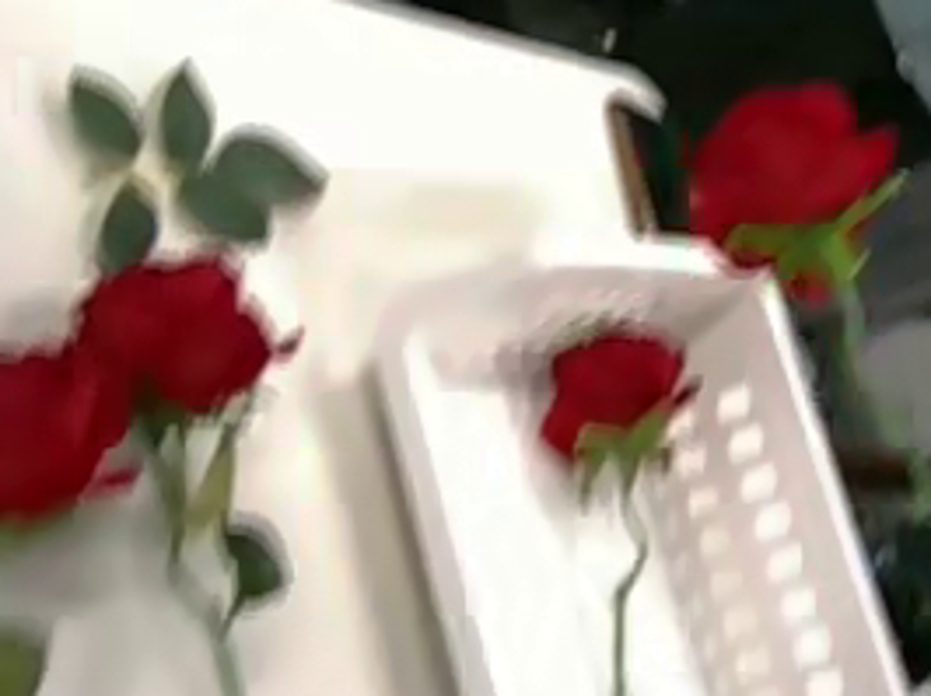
gripper aperture needed for the red flower at pixel x=180, y=334? Reply in plain English.
Answer: Around 6 cm across.
depth from camera for the red flower at pixel x=180, y=334
Reply in plain English.
Answer: The camera is 52 cm from the red flower at pixel x=180, y=334.
